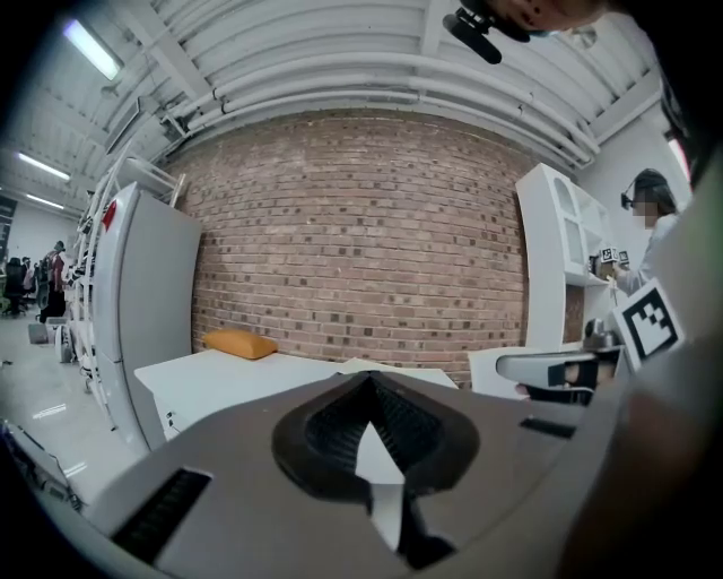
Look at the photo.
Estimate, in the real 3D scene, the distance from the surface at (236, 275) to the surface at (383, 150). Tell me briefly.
Straight line: 1.223 meters.
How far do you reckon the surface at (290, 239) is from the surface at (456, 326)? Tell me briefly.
That's roughly 1.041 meters.
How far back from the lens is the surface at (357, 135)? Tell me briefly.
About 0.950 meters.
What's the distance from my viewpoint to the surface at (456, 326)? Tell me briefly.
The camera is 0.849 meters from the surface at (456, 326).
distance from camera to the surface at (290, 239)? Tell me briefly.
About 0.903 meters.
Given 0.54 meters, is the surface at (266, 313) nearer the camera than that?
no
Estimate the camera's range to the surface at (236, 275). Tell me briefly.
Approximately 0.899 meters.
